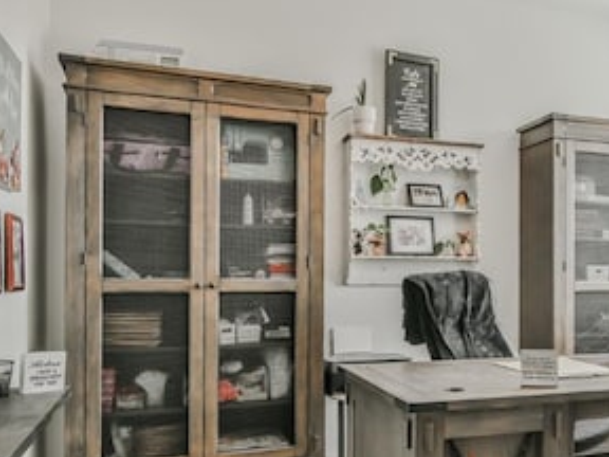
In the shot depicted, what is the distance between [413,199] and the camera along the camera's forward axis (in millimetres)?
3907

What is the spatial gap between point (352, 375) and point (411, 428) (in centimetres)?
56

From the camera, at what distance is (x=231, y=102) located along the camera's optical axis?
11.1ft

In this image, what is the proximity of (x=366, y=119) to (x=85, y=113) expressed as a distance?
1410 mm

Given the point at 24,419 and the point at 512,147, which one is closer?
the point at 24,419

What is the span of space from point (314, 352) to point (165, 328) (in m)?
0.71

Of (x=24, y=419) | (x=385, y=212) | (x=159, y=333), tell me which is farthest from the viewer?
(x=385, y=212)

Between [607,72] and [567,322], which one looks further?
[607,72]

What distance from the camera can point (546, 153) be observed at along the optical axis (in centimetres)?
382

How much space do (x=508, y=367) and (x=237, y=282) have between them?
1552mm

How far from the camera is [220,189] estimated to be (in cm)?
339

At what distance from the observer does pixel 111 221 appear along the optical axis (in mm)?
3305

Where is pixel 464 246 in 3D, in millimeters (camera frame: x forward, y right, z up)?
(3946, 977, -108)

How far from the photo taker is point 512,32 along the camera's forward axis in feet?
13.8

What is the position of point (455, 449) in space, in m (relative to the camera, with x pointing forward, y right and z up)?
(1.65, 0.39, -0.57)

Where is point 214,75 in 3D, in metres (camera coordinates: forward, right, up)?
(3.35, -0.39, 0.72)

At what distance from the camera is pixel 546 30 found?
4.25 m

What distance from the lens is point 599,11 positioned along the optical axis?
14.1ft

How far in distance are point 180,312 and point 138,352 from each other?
0.26 m

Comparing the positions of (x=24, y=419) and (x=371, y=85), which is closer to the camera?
(x=24, y=419)

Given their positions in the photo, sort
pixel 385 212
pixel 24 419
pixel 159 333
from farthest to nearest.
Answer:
pixel 385 212 → pixel 159 333 → pixel 24 419

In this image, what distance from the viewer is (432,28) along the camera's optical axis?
160 inches

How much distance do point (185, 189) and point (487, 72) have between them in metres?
2.04
